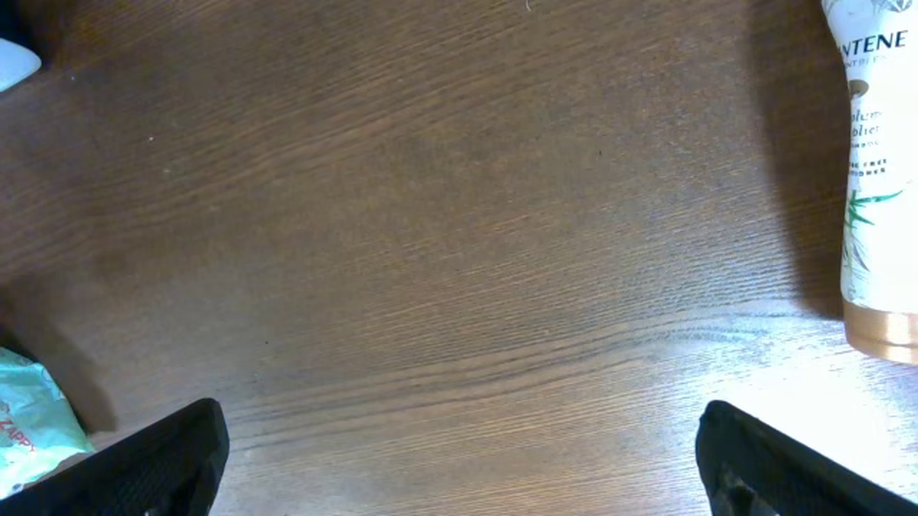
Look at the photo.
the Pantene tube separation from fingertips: 23.3cm.
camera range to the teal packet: 32.1cm.
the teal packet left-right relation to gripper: Left.
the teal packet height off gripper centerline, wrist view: Down by 17.6cm.
